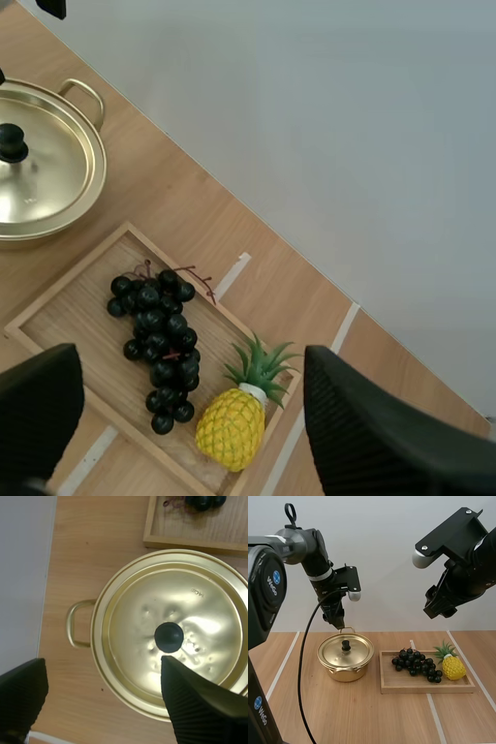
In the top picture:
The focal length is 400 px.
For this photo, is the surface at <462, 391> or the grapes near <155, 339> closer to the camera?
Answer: Measured from the camera, the closer of the surface at <462, 391> and the grapes near <155, 339> is the grapes near <155, 339>.
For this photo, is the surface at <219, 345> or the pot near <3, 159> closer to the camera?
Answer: Measured from the camera, the closer of the surface at <219, 345> and the pot near <3, 159> is the pot near <3, 159>.
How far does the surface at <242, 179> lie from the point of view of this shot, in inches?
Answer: Along the camera's viewing axis, the surface at <242, 179> is 20.3 in out.
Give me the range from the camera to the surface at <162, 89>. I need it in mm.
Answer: Along the camera's viewing axis, the surface at <162, 89> is 486 mm out.
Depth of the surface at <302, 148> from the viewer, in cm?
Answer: From where the picture was taken, the surface at <302, 148> is about 43.9 cm away.
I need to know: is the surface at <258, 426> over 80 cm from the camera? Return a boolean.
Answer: false
